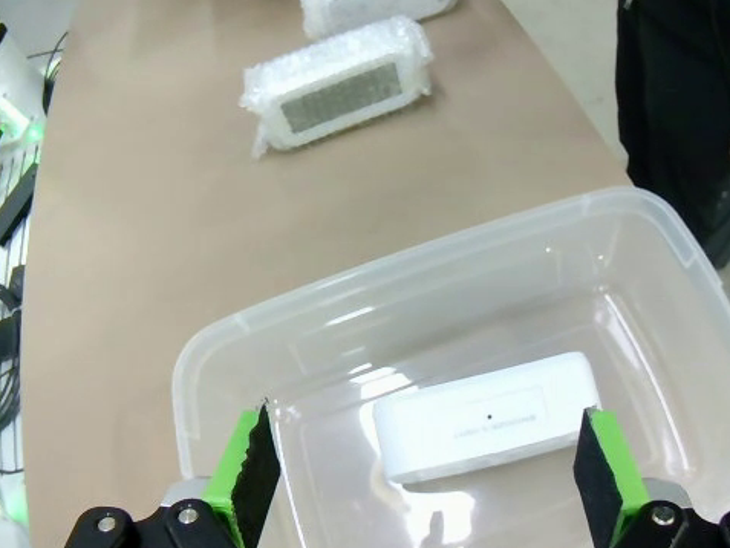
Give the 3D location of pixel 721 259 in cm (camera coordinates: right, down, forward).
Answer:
(91.0, -3.5, 121.9)

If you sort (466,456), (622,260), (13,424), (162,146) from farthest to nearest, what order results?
(13,424)
(162,146)
(622,260)
(466,456)

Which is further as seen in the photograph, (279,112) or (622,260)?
(279,112)

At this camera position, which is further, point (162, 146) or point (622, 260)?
point (162, 146)

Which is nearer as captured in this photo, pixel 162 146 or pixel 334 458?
pixel 334 458

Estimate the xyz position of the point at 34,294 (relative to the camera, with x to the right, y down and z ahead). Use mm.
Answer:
(-347, 22, 513)

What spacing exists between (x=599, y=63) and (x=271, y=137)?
1.560m

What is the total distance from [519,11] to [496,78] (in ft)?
5.241

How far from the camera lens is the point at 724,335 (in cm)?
27.3

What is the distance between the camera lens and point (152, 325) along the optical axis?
0.463m

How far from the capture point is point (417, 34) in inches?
18.06

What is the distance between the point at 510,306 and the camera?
0.391m

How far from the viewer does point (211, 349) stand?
32.8 cm

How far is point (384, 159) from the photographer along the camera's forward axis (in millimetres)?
494

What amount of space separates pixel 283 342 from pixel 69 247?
1.052 ft

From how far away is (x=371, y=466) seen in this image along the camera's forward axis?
1.226ft

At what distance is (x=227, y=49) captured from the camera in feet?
2.051

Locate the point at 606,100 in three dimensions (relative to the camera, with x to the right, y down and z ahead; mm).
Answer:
(759, -550, 1582)

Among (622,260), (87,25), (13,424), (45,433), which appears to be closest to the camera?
(622,260)

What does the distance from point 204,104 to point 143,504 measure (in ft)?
1.364

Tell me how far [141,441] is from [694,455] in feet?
1.371

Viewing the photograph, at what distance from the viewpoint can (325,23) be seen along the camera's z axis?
1.778ft

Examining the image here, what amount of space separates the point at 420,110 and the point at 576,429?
13.25 inches
